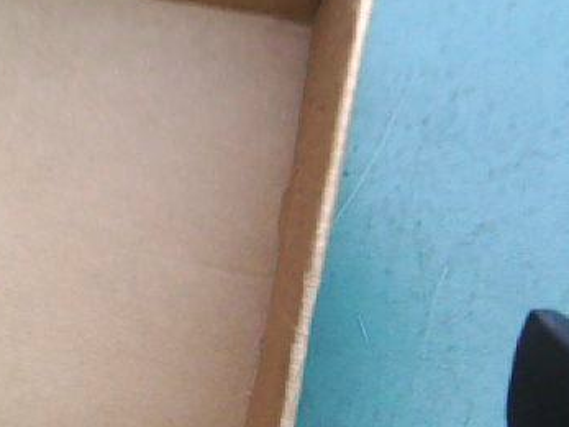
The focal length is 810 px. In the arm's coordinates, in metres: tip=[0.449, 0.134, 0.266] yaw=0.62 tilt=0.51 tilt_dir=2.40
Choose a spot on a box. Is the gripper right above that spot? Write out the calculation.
Box: pixel (41, 84)
Spot straight below the gripper: (266, 307)
Error right in the picture ≈ -0.088 m
Error up in the picture ≈ 0.081 m
Picture right, in the arm's axes = (cos(yaw), sin(yaw)) = (cos(0.62), sin(0.62)) = (0.814, 0.581)
Picture up, in the arm's axes = (-sin(yaw), cos(yaw)) = (-0.581, 0.814)
Move = error right × picture right + error up × picture up = -0.088 × (0.814, 0.581) + 0.081 × (-0.581, 0.814) = (-0.119, 0.015) m
Goal = tip + move = (0.449, 0.134) + (-0.119, 0.015) = (0.330, 0.149) m
Distance to move = √((-0.119)² + 0.015²) = 0.120 m
Lined up (within 0.02 m)? 0.120 ≥ 0.02, so no
